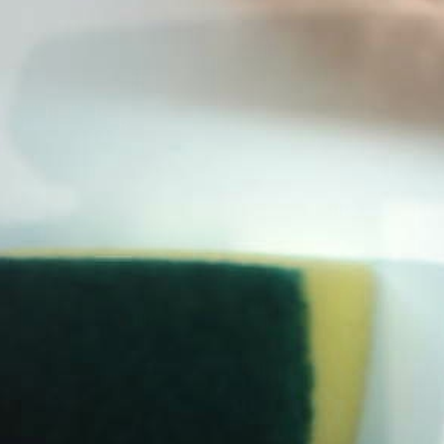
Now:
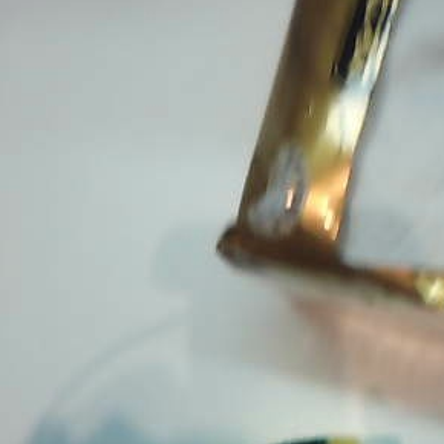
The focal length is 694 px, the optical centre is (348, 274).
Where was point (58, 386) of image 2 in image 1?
out of view
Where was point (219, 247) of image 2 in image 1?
out of view
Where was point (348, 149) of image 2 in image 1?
out of view
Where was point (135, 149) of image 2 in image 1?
out of view
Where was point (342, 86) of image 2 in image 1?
out of view
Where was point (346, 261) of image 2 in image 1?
out of view
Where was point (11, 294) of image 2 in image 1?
out of view
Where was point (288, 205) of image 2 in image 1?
out of view
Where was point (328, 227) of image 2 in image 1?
out of view
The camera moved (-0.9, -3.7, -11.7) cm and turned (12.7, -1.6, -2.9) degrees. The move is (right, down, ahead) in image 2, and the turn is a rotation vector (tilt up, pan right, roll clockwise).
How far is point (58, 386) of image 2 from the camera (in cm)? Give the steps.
Match in image 1: out of view, so can't triangulate
Depth ≈ 28.5 cm
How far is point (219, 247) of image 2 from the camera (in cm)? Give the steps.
Match in image 1: out of view, so can't triangulate
Depth ≈ 19.7 cm
